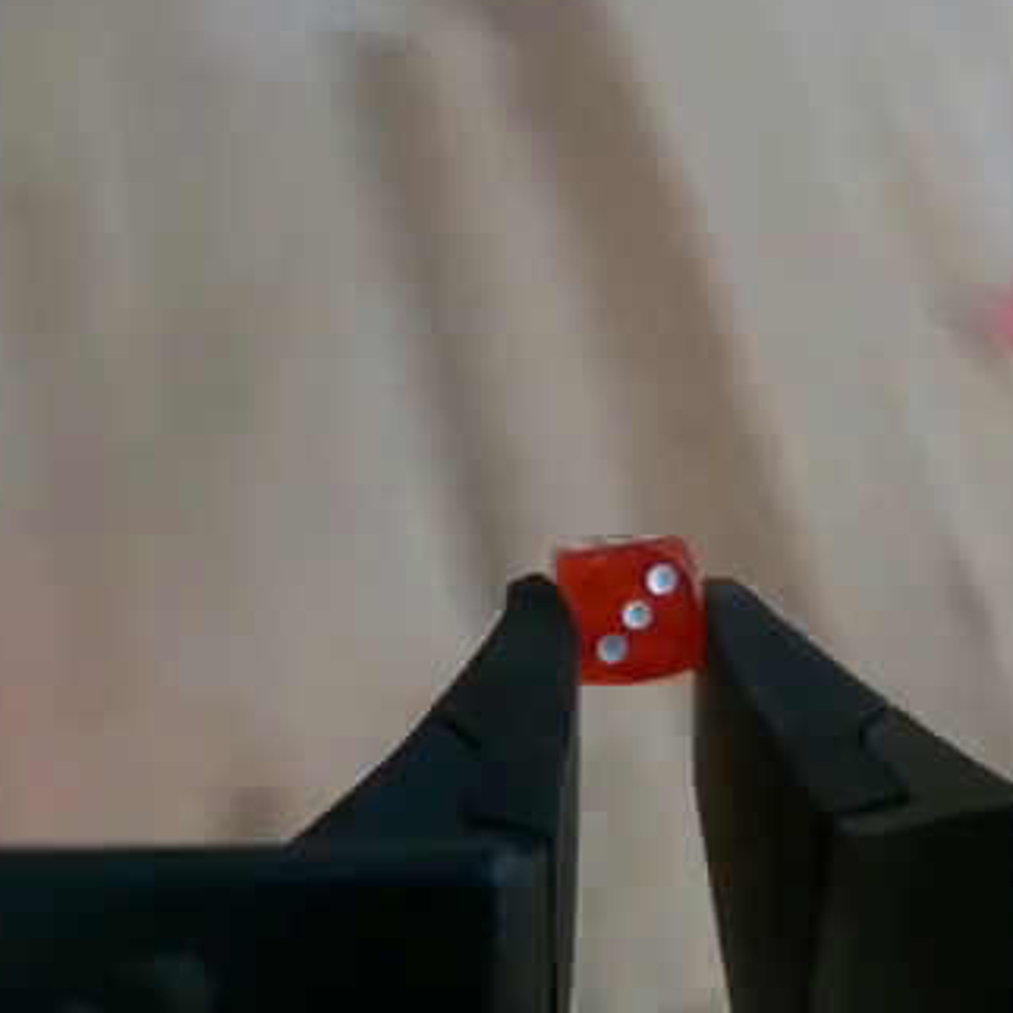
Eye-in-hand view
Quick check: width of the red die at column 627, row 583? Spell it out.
Thirteen millimetres.
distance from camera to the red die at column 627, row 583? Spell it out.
One hundred millimetres.
